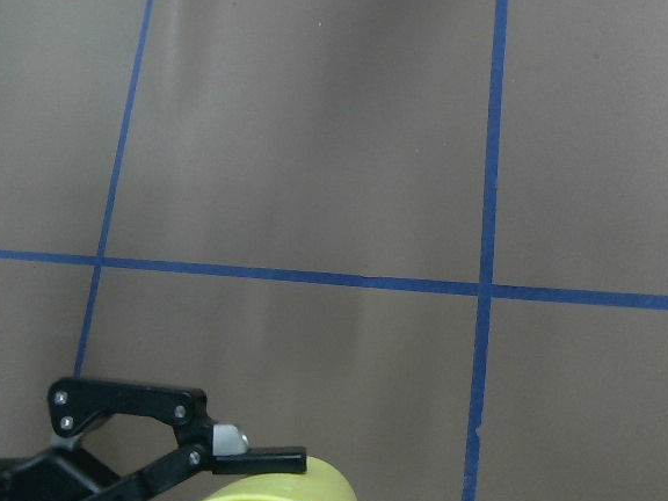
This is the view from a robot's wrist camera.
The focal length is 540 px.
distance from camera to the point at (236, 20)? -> 543 mm
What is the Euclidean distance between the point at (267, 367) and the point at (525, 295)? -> 220 mm
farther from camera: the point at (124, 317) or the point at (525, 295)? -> the point at (124, 317)
